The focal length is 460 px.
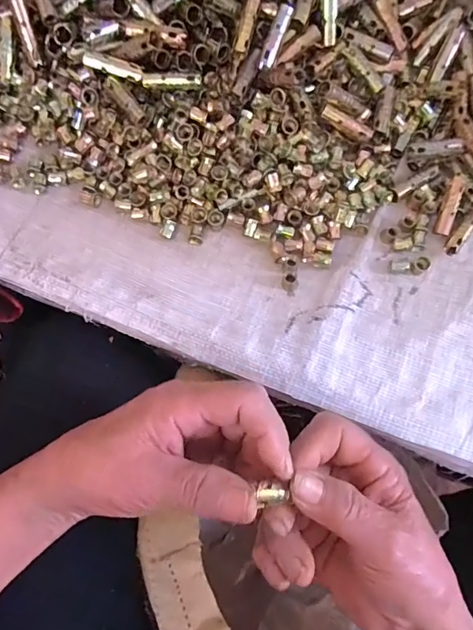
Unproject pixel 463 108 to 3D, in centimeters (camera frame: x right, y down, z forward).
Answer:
(16.6, -15.0, 34.1)

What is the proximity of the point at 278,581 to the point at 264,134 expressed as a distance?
11.23 inches

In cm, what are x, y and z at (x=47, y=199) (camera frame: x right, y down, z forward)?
(-14.0, -8.5, 34.9)

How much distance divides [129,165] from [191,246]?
2.94 inches

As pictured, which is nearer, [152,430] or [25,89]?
[152,430]

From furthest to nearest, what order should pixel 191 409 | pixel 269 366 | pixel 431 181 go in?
pixel 431 181 > pixel 269 366 > pixel 191 409

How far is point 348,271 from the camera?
32.8cm

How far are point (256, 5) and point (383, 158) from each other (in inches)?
5.43

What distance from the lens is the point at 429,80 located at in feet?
1.18

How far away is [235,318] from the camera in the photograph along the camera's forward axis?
1.066ft

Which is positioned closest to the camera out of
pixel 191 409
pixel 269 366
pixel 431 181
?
pixel 191 409

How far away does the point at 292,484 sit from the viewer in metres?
0.22

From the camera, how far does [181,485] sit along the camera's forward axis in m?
0.21

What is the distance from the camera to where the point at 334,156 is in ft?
1.11

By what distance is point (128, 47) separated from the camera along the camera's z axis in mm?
331

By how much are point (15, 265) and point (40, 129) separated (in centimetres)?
10.7

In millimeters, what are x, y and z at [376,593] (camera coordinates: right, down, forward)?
(68, 136, 218)

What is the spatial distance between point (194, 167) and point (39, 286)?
0.14 meters

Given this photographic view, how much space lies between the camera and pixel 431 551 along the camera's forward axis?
0.23m

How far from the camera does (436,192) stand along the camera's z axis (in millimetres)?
337

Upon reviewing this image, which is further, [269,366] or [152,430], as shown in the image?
[269,366]

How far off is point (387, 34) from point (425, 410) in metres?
0.27

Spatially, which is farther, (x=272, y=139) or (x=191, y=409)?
(x=272, y=139)
